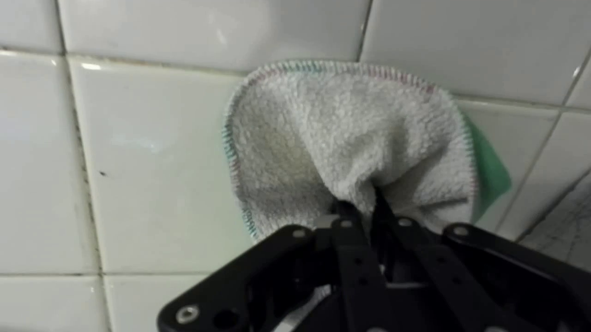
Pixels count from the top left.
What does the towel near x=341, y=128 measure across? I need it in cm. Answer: 6.5 cm.
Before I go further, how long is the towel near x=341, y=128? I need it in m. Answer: 0.121 m.
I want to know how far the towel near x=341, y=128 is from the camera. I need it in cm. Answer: 14.9 cm.
